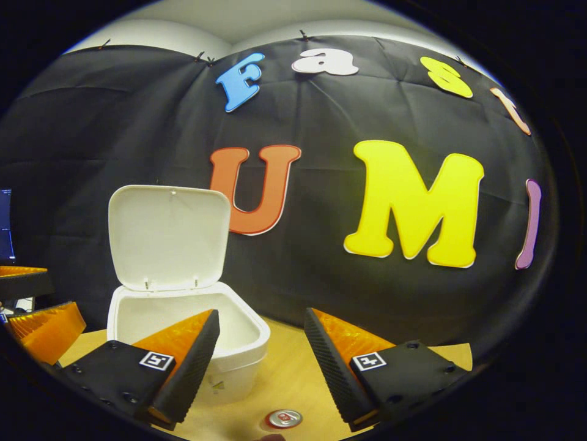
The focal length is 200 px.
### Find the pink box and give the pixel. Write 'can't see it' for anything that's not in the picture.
can't see it

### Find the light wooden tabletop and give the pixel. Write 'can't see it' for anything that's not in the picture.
(x=292, y=367)

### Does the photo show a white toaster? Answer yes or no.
no

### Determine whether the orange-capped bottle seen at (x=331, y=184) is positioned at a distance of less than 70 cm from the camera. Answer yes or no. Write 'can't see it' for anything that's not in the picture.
can't see it

